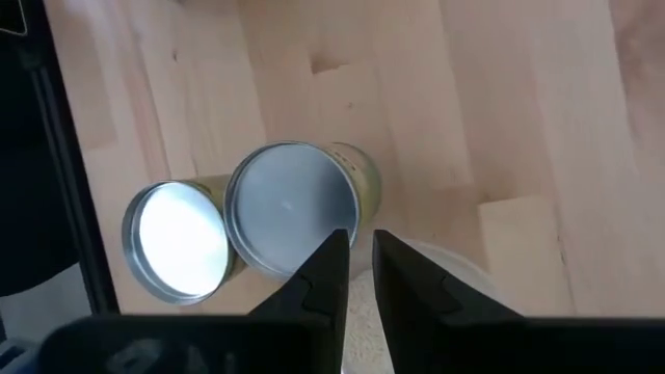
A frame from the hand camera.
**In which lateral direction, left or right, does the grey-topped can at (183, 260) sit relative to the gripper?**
Left.

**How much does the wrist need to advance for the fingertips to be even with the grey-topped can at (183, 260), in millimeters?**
58 mm.

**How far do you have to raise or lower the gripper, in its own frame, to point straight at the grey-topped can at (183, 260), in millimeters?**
Down by 45 mm.

